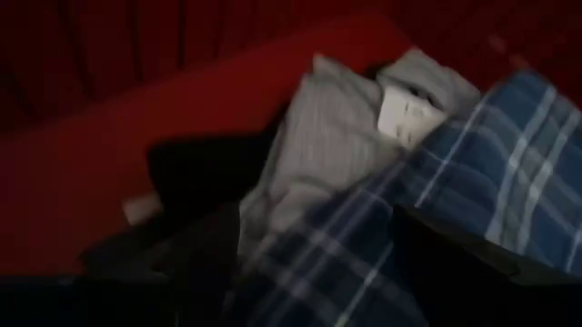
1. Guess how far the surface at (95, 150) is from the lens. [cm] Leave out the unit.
17.5
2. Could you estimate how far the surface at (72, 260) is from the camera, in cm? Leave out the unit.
14.6
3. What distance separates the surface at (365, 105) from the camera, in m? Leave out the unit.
0.175
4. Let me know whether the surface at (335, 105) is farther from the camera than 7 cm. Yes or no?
yes
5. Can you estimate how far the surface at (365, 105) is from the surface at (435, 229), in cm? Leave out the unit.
10.8
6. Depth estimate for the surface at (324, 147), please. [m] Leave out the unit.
0.160
